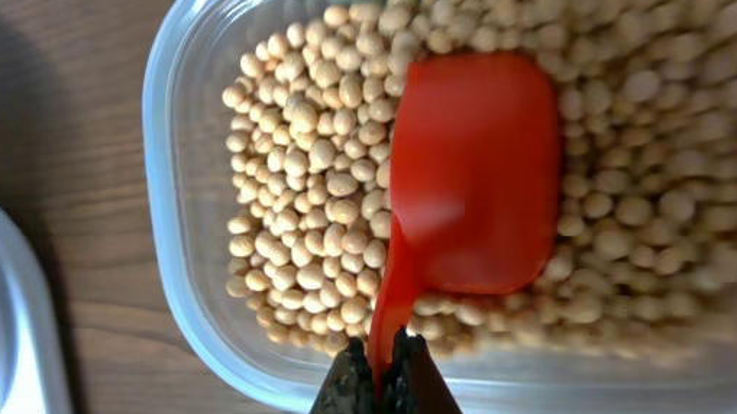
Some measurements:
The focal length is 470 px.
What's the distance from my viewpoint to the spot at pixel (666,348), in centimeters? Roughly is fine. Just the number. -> 10
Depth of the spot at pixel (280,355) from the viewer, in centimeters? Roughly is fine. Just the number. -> 13
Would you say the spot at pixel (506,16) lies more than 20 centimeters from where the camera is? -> no
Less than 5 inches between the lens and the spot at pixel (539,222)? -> yes
